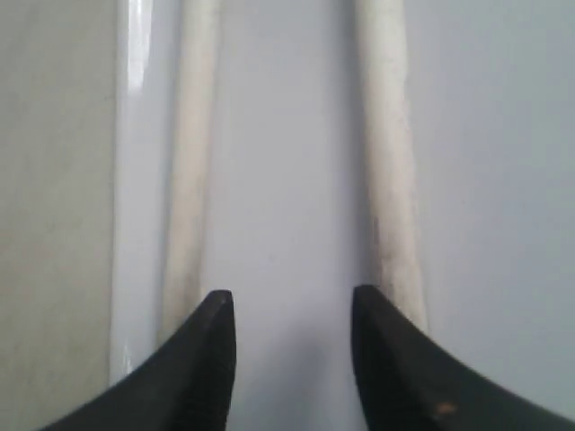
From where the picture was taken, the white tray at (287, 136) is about 6in away.
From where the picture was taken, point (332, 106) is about 6in away.
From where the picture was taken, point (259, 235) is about 7in away.
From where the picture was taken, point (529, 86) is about 5in away.
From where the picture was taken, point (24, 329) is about 10in away.
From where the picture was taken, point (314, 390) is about 6in away.
